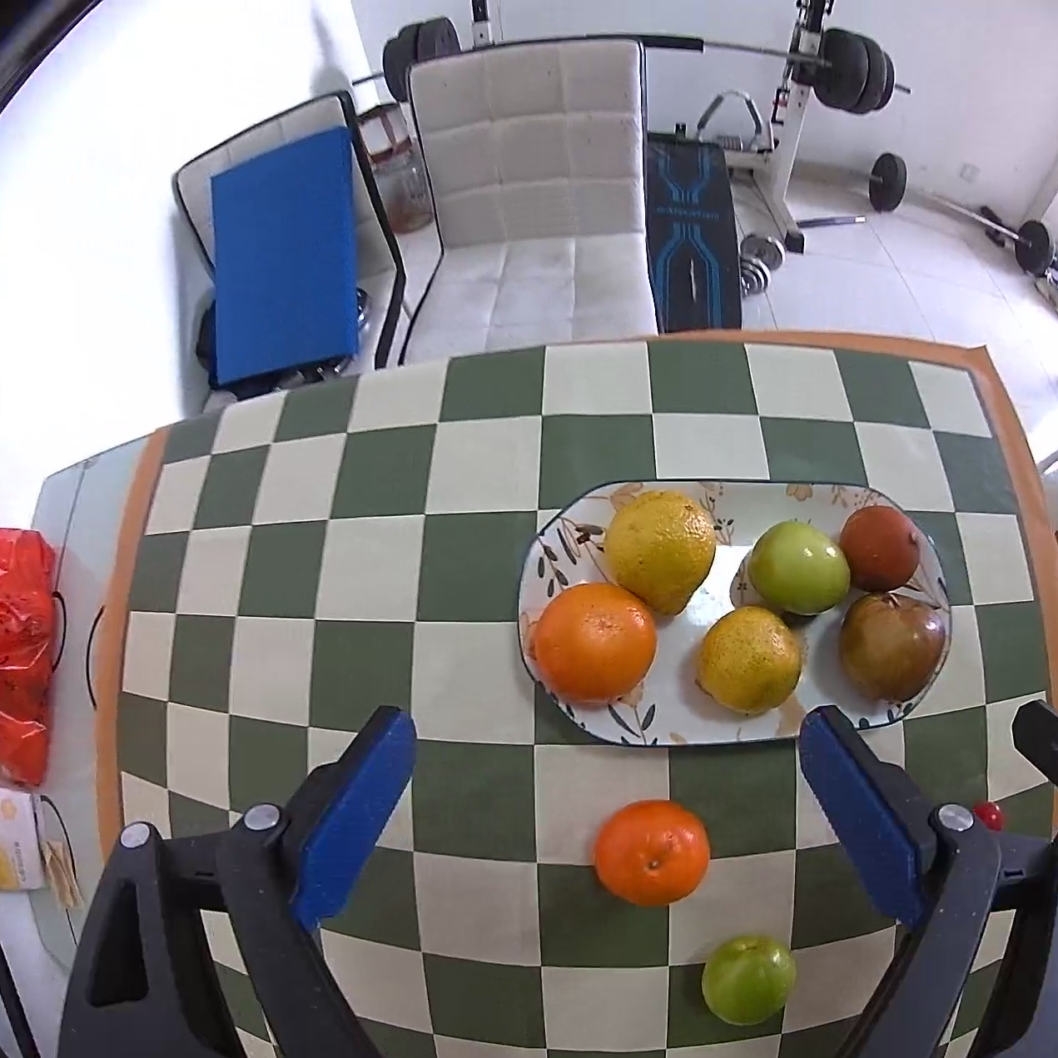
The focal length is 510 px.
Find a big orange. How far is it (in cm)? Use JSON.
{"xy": [594, 642], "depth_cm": 24.9}
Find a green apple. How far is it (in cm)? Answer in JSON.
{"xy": [748, 979], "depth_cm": 20.2}
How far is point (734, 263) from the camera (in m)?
1.189
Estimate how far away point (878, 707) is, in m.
0.268
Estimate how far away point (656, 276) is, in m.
1.192
